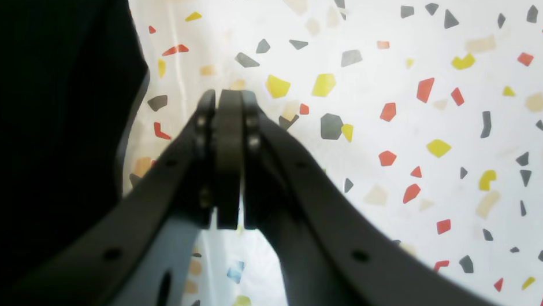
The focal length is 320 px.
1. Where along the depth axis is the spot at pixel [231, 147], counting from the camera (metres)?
Around 0.091 metres.
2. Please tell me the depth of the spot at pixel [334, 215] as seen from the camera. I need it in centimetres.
It's roughly 7.0 centimetres from the lens.
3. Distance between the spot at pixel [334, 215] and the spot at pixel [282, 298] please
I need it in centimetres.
roughly 11.9 centimetres
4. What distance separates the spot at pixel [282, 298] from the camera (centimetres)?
The spot at pixel [282, 298] sits about 17.1 centimetres away.
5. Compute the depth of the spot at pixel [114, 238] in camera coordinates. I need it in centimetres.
Somewhere near 5.9 centimetres.
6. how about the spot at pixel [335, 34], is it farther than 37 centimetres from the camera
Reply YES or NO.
NO
